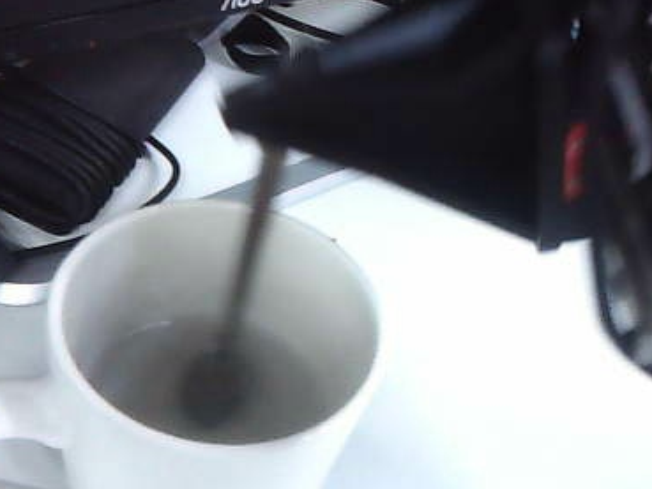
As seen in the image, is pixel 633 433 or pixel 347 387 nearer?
pixel 347 387

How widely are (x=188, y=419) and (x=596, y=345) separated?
229 mm

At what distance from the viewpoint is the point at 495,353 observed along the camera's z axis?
378 mm

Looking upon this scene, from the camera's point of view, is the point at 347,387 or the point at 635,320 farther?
the point at 347,387

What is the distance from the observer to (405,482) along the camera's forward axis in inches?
12.56

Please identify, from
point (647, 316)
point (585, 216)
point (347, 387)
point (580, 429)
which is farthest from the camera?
point (580, 429)

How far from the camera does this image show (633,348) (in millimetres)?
140

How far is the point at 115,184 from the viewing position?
1.256 ft

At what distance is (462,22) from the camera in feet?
0.599

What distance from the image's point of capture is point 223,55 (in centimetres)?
49.2

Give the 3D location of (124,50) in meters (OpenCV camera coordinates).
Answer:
(-0.101, -0.098, 0.416)

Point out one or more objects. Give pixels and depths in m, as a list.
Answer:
- spoon [246,265]: 0.233 m

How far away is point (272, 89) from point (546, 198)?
0.067 metres

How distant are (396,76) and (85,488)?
0.426 ft

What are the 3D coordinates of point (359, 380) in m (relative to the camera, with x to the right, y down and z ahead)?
(0.009, 0.035, 0.206)

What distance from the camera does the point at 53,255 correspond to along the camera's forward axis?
345 mm

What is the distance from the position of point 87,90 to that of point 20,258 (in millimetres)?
96

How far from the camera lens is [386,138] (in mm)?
187
